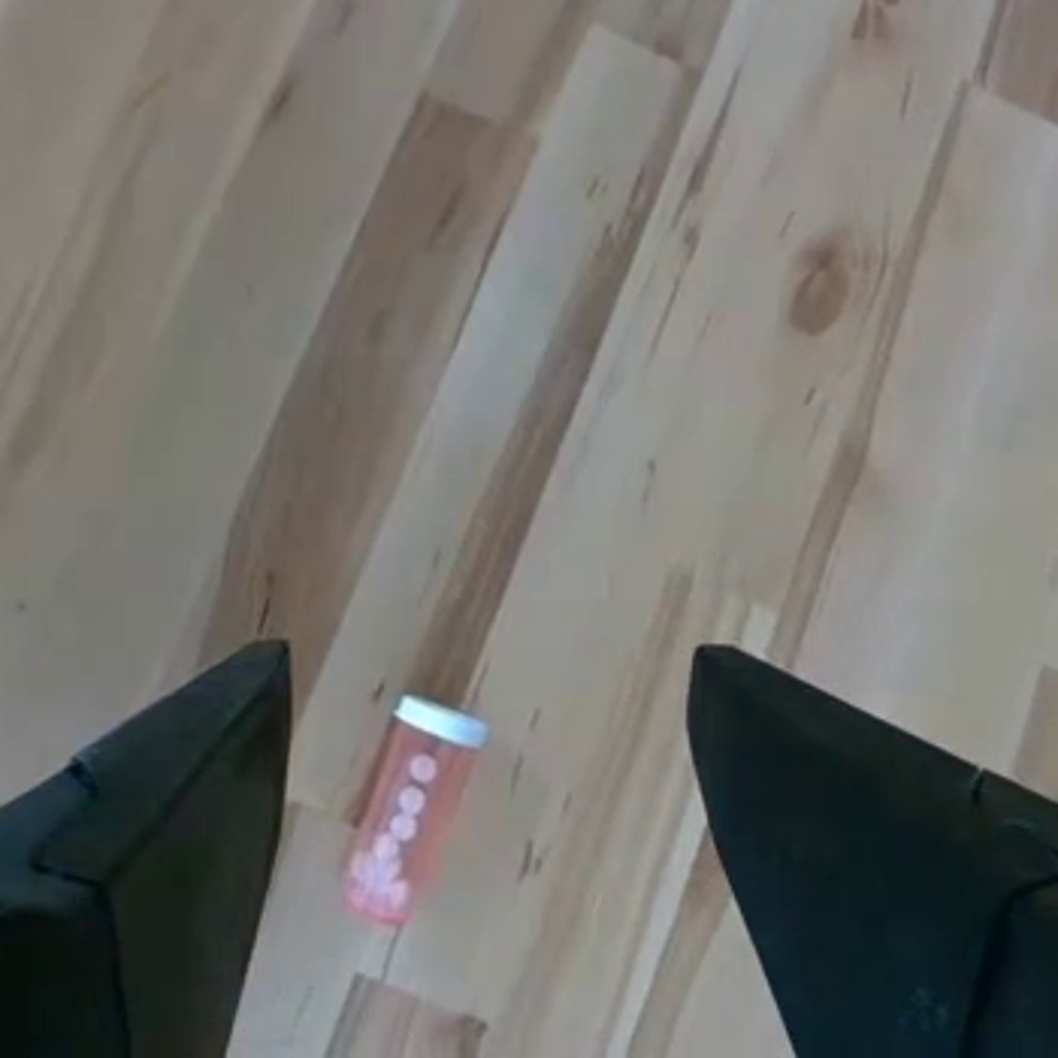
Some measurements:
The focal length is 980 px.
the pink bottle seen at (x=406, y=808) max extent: 3 in.
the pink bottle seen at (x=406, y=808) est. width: 1 in.
